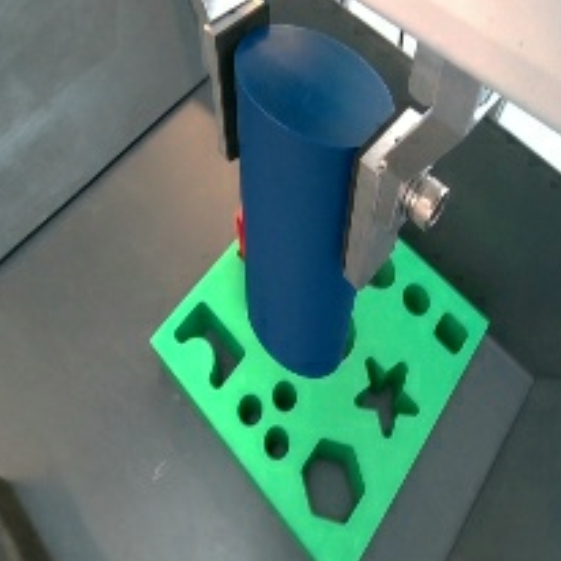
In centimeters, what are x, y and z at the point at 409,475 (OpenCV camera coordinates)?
(12.3, 13.9, 40.2)

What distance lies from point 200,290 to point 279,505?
167 millimetres

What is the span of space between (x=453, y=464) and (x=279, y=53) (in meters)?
0.363

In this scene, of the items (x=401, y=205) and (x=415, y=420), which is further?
(x=415, y=420)

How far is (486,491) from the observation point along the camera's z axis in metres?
0.391

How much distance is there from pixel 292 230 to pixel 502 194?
0.320 m

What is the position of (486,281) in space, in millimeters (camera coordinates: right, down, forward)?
(211, 1, 434)

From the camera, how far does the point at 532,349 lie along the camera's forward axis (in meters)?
0.426

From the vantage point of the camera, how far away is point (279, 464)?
357 millimetres

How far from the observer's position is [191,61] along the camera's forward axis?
57.9 centimetres

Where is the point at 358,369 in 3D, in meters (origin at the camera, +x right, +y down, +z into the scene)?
(0.071, 0.060, 0.388)

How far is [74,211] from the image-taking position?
50.9cm

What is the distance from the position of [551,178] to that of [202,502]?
37.4cm

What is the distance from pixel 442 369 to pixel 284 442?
0.154 meters

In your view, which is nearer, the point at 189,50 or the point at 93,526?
the point at 93,526

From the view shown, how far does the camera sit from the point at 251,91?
0.130m

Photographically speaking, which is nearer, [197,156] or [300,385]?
[300,385]

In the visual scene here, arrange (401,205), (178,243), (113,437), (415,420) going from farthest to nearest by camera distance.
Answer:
(178,243) → (113,437) → (415,420) → (401,205)

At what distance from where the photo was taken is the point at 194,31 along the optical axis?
0.577 meters

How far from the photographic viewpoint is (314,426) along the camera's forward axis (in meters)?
0.369

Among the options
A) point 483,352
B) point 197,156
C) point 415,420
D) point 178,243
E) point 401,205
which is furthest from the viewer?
point 197,156

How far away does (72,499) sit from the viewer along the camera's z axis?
1.285ft

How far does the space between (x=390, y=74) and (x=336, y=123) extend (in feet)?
1.075
